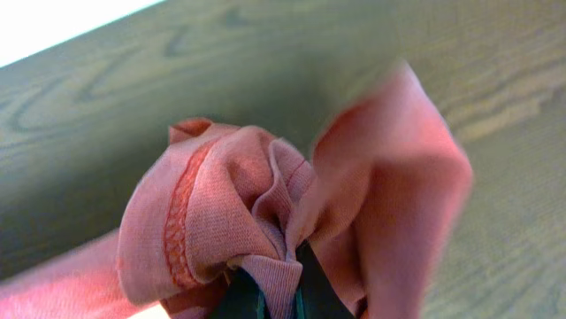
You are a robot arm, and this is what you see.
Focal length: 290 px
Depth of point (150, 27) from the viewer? 40.5 centimeters.
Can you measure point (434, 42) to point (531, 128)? 14.3 centimeters.
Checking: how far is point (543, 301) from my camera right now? 27.0 centimeters.
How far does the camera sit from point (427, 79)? 33.5 centimeters.
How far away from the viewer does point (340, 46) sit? 36.0 centimeters.
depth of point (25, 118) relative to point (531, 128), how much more 9.0 centimeters.
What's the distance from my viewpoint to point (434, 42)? 34.5 centimeters.
